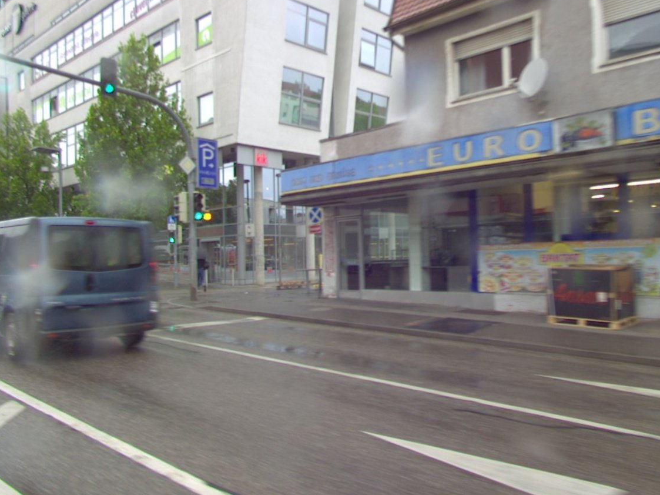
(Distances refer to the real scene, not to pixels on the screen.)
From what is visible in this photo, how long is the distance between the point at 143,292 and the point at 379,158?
6.53 metres

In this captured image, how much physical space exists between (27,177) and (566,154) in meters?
40.1

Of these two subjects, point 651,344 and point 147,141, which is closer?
point 651,344

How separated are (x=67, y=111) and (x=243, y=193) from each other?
21217 millimetres

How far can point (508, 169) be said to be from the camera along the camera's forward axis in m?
10.3

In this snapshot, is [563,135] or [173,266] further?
[563,135]

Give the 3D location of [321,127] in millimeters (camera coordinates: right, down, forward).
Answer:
(-451, -6772, 34131)

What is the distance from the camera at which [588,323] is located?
32.0 ft

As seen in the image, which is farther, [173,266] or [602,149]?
[602,149]

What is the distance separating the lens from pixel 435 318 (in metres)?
11.4

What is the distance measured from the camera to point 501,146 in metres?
10.5

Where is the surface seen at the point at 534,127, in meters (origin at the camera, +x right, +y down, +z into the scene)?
(3.57, -2.03, 10.05)

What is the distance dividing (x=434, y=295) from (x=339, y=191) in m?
3.17

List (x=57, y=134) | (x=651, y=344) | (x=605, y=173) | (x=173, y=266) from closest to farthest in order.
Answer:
(x=173, y=266), (x=651, y=344), (x=605, y=173), (x=57, y=134)

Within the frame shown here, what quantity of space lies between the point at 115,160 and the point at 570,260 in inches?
884

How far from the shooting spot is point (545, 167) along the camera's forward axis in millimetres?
9909

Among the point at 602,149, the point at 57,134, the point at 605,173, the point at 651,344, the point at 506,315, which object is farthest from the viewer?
the point at 57,134

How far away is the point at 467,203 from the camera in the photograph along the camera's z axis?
42.1 ft

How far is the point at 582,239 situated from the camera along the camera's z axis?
35.7ft

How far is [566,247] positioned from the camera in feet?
36.5

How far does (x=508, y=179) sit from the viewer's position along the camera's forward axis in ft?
36.5

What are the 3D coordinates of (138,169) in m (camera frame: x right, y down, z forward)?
(-8.80, -3.53, 27.43)

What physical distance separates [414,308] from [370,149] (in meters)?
4.30
